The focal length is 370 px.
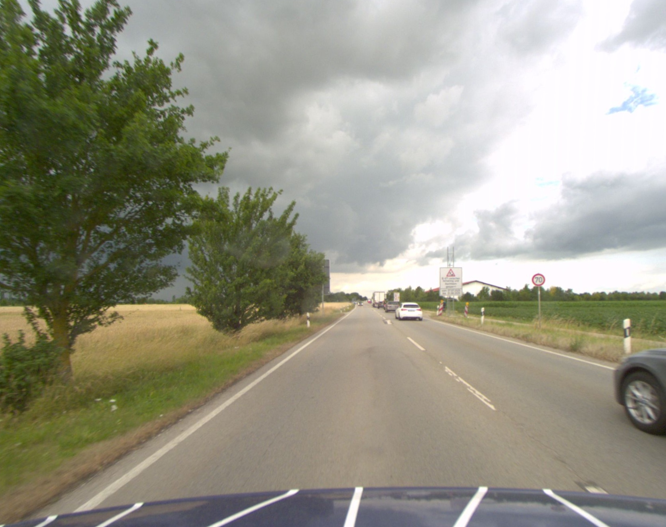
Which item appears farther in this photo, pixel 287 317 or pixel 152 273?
pixel 287 317

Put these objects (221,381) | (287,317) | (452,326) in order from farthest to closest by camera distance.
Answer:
(287,317), (452,326), (221,381)

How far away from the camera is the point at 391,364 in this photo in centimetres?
905

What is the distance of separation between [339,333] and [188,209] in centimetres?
1304

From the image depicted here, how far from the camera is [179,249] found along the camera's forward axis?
27.8ft

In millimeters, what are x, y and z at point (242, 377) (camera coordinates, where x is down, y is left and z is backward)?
(2509, 1942, -7956)

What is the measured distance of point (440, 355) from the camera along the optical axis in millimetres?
10429

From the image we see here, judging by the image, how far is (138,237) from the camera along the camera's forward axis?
795 centimetres

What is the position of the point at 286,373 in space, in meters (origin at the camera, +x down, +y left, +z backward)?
(2.59, 1.05, -8.54)

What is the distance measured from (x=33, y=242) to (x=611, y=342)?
15.6m

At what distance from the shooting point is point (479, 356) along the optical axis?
10007 mm

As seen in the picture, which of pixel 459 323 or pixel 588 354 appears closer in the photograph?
pixel 588 354

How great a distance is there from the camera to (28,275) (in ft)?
20.3

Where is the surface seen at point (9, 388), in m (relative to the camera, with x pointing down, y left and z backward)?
(1.79, 4.55, -5.40)

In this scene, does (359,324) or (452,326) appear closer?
(452,326)

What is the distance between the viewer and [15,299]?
6.76m

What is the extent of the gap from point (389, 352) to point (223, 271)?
8.29m

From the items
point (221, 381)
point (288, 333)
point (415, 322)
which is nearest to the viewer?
point (221, 381)

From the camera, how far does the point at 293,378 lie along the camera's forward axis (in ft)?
25.8

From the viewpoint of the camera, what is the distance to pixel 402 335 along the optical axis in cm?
1673

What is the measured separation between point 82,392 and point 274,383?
10.5ft

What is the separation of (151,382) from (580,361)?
10432mm

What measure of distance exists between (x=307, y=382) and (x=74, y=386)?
14.3ft
